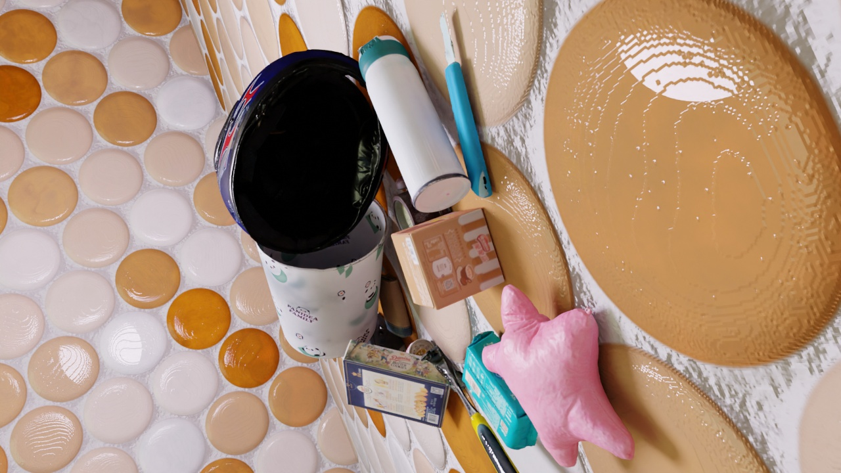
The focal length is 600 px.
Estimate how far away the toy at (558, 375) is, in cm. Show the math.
Opposite edges: (511, 284), (568, 466)
Physical size parallel to the image plane ≈ 18.6 cm
Size in the image = sqrt((568 - 511)^2 + (466 - 284)^2) = 191 px
Depth = focal length * physical size / size in the image = 600 * 18.6 / 191 = 58.4 cm
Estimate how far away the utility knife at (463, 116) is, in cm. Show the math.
Opposite edges: (439, 22), (484, 197)
Physical size parallel to the image plane ≈ 19.0 cm
Size in the image = sqrt((484 - 439)^2 + (197 - 22)^2) = 181 px
Depth = focal length * physical size / size in the image = 600 * 19.0 / 181 = 63.0 cm
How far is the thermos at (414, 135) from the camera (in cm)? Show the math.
Opposite edges: (369, 40), (448, 208)
Physical size parallel to the image plane ≈ 21.5 cm
Size in the image = sqrt((448 - 369)^2 + (208 - 40)^2) = 186 px
Depth = focal length * physical size / size in the image = 600 * 21.5 / 186 = 69.4 cm
